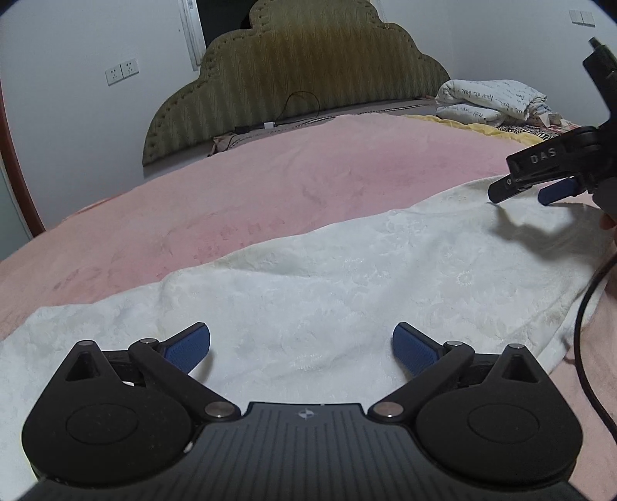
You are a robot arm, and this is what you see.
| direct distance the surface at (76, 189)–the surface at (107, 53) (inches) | 30.1 |
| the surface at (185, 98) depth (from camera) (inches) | 47.2 |
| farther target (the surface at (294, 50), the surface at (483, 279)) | surface at (294, 50) |
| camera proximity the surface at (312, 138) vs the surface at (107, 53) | surface at (312, 138) |
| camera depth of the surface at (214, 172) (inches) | 21.6 |
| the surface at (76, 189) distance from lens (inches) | 46.0 |
